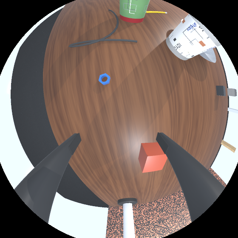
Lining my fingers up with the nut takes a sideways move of 0.025 m left.
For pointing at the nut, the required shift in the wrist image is up.
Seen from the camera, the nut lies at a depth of 0.111 m.
